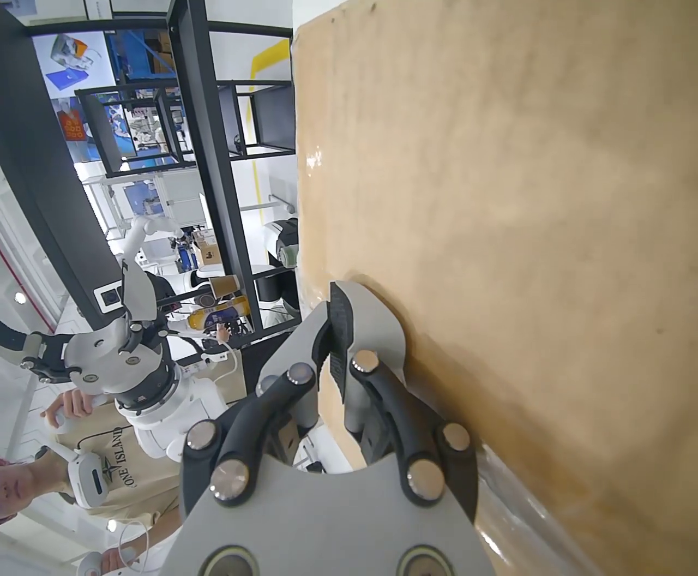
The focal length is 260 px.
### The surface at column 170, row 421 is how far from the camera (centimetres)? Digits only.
28.9

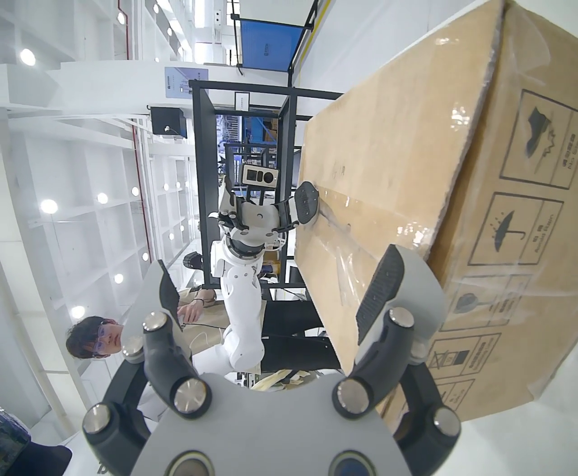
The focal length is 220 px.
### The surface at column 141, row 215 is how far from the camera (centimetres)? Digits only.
509.8

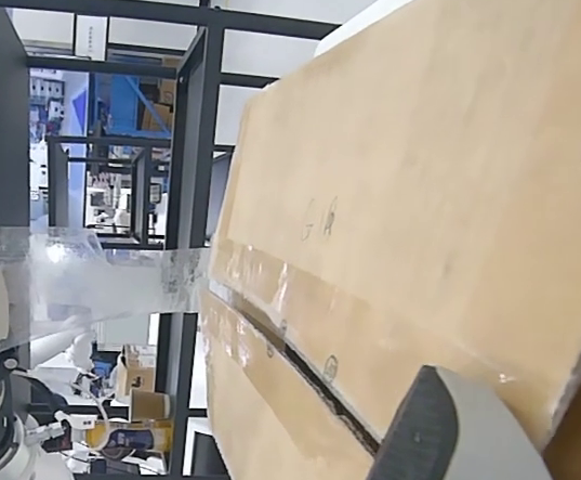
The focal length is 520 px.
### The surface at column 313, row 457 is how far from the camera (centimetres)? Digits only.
17.7

